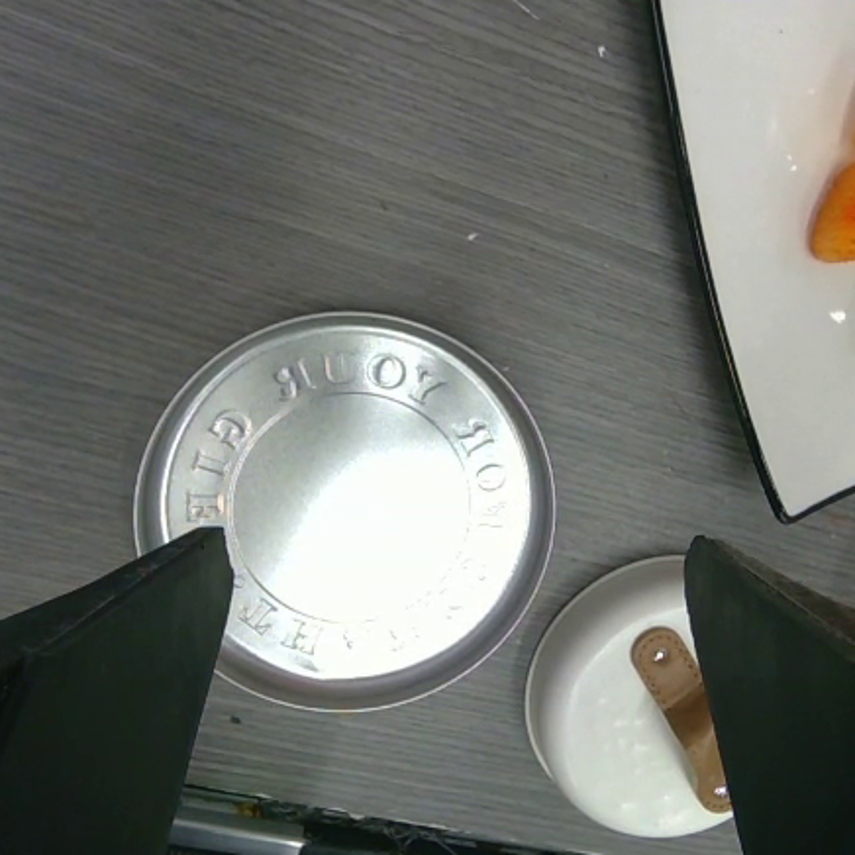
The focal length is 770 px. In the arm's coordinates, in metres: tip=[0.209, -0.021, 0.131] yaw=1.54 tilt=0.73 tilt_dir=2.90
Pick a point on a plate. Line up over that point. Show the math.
Plate: at (773, 69)
Spot straight below the gripper: (395, 451)
Error right in the picture ≈ 0.121 m
Error up in the picture ≈ 0.126 m
Picture right, in the arm's axes = (cos(yaw), sin(yaw)) = (cos(1.54), sin(1.54)) = (0.031, 1.000)
Picture up, in the arm's axes = (-sin(yaw), cos(yaw)) = (-1.000, 0.031)
Move = error right × picture right + error up × picture up = 0.121 × (0.031, 1.000) + 0.126 × (-1.000, 0.031) = (-0.122, 0.125) m
New position = tip + move = (0.209, -0.021) + (-0.122, 0.125) = (0.087, 0.104) m
Length of the move = √((-0.122)² + 0.125²) = 0.175 m
Already lined up (within 0.02 m)? 0.175 ≥ 0.02, so no
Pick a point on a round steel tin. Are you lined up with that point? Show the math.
Round steel tin: at (369, 465)
Spot straight below the gripper: (395, 451)
Error right in the picture ≈ -0.009 m
Error up in the picture ≈ -0.005 m
Picture right, in the arm's axes = (cos(yaw), sin(yaw)) = (cos(1.54), sin(1.54)) = (0.031, 1.000)
Picture up, in the arm's axes = (-sin(yaw), cos(yaw)) = (-1.000, 0.031)
Move = error right × picture right + error up × picture up = -0.009 × (0.031, 1.000) + (-0.005) × (-1.000, 0.031) = (0.005, -0.009) m
New position = tip + move = (0.209, -0.021) + (0.005, -0.009) = (0.214, -0.030) m
Length of the move = √(0.005² + (-0.009)²) = 0.010 m
Lined up (within 0.02 m)? 0.010 < 0.02, so yes
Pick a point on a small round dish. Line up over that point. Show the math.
Small round dish: at (604, 742)
Spot straight below the gripper: (395, 451)
Error right in the picture ≈ 0.072 m
Error up in the picture ≈ -0.103 m
Picture right, in the arm's axes = (cos(yaw), sin(yaw)) = (cos(1.54), sin(1.54)) = (0.031, 1.000)
Picture up, in the arm's axes = (-sin(yaw), cos(yaw)) = (-1.000, 0.031)
Move = error right × picture right + error up × picture up = 0.072 × (0.031, 1.000) + (-0.103) × (-1.000, 0.031) = (0.105, 0.069) m
New position = tip + move = (0.209, -0.021) + (0.105, 0.069) = (0.314, 0.048) m
Length of the move = √(0.105² + 0.069²) = 0.126 m
Already lined up (within 0.02 m)? 0.126 ≥ 0.02, so no
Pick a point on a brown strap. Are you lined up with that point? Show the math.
Brown strap: at (665, 663)
Spot straight below the gripper: (395, 451)
Error right in the picture ≈ 0.092 m
Error up in the picture ≈ -0.073 m
Picture right, in the arm's axes = (cos(yaw), sin(yaw)) = (cos(1.54), sin(1.54)) = (0.031, 1.000)
Picture up, in the arm's axes = (-sin(yaw), cos(yaw)) = (-1.000, 0.031)
Move = error right × picture right + error up × picture up = 0.092 × (0.031, 1.000) + (-0.073) × (-1.000, 0.031) = (0.076, 0.090) m
New position = tip + move = (0.209, -0.021) + (0.076, 0.090) = (0.285, 0.069) m
Length of the move = √(0.076² + 0.090²) = 0.118 m
Lined up (within 0.02 m)? 0.118 ≥ 0.02, so no
